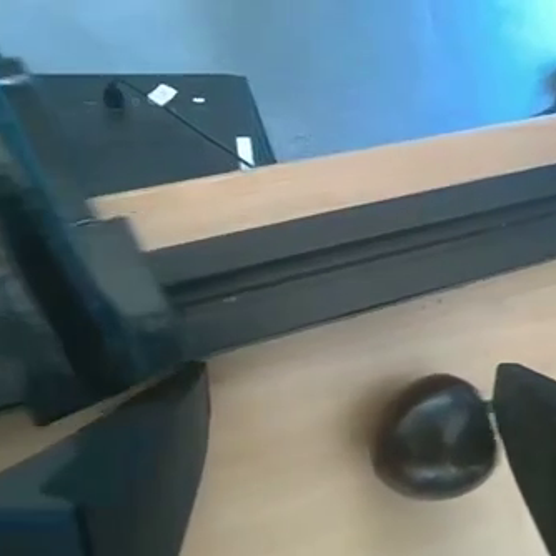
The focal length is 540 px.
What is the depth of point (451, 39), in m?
1.138
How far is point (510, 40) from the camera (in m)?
1.180
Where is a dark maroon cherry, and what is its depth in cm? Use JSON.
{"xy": [436, 441], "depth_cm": 10.4}
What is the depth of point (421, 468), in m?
0.104
